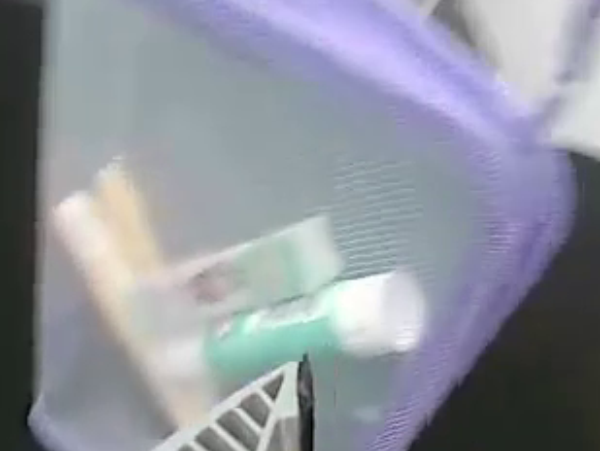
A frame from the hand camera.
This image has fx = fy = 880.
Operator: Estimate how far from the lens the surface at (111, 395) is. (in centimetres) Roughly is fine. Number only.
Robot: 32
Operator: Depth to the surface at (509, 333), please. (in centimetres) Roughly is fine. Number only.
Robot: 48
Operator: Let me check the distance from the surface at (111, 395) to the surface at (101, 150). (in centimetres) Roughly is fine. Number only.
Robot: 10
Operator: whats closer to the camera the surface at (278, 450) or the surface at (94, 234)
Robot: surface at (278, 450)
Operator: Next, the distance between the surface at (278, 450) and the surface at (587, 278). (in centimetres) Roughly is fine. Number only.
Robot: 46
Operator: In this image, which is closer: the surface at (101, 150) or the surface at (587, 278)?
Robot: surface at (101, 150)
